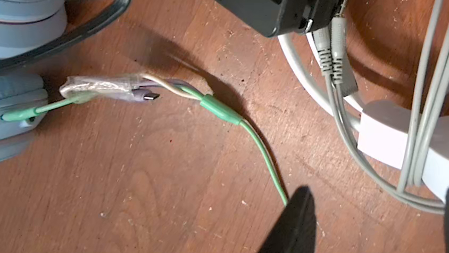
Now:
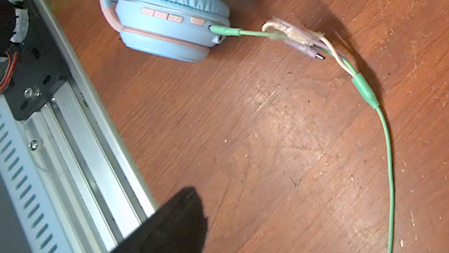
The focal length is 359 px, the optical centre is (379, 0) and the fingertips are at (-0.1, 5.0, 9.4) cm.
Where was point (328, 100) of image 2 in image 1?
[190, 132]
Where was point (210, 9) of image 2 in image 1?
out of view
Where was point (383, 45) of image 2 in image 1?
[227, 50]
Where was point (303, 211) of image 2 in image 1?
[206, 252]
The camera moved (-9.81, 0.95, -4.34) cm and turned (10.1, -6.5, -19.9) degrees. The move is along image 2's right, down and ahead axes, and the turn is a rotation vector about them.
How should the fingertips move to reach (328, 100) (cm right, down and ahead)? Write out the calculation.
In image 1: (190, 132)
Lens distortion: small
Without the rotation = (190, 132) rotated by (-10.1, 6.5, 19.9) degrees = (185, 129)
Disparity in x = 185 - 328 = -143 px
Pixels from centre = 185 - 379 = -194 px
Depth = (focal length × move right - pixels from centre × move ahead) / disparity = (359 × (-9.81) - (-194) × (-4.34)) / (-143) = (-3521.79 - 841.96) / (-143) = -4363.75 / (-143) = 30.5 cm
Right of the camera ≈ -4.3 cm
Down from the camera ≈ 7.9 cm
Offset = (right, down, depth) - fingertips = (-4.3, 7.9, 30.5) - (-0.1, 5.0, 9.4) = (-4.2, 2.9, 21.1) cm
Would closing now pinch that exact spot? no
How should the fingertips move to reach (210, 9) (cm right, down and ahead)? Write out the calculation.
In image 1: out of view, so can't triangulate
Estimated depth ≈ 30.1 cm
Right of the camera = (x - centre x) × depth / focal length = (210 - 379) × 30.1 / 359 = -14.2 cm
Down from the camera = (y - centre y) × depth / focal length = (9 - 0) × 30.1 / 359 = 0.8 cm
Offset = (right, down, depth) - fingertips = (-14.2, 0.8, 30.1) - (-0.1, 5.0, 9.4) = (-14.1, -4.2, 20.7) cm
Would closing now pinch that exact spot? no
